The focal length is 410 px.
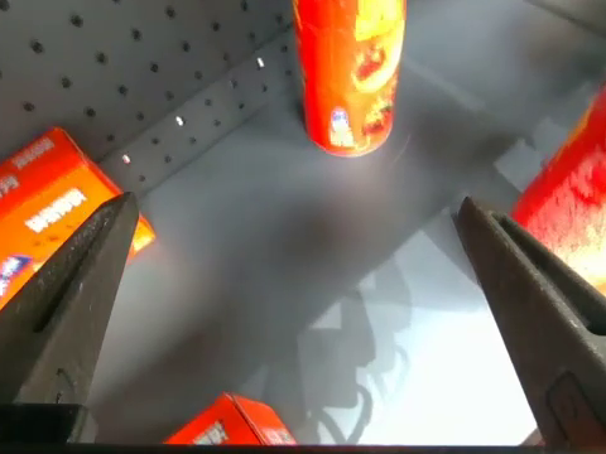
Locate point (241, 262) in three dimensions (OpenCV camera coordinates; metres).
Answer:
(-0.042, 0.024, 0.280)

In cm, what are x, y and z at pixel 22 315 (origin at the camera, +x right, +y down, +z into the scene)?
(-5.4, 1.7, 7.5)

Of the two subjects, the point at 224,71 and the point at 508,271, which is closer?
the point at 508,271

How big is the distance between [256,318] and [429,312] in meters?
0.11

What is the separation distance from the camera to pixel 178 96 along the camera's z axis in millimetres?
264

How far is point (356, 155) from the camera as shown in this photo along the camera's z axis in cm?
31.5

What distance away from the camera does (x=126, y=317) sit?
0.27 meters

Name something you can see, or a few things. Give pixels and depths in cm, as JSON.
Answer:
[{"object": "back can", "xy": [351, 69], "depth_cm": 24.3}]

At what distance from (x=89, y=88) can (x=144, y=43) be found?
0.129ft

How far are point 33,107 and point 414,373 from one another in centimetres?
24.9

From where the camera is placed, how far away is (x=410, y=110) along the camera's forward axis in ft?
1.09

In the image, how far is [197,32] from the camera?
0.796 ft

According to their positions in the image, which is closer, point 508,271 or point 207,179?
point 508,271

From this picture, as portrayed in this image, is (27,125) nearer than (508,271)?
No

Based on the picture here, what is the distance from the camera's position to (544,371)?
3.50 inches

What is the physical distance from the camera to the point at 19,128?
7.70 inches

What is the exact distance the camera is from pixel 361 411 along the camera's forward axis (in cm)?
23.1

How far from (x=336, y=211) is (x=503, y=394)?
14.7cm
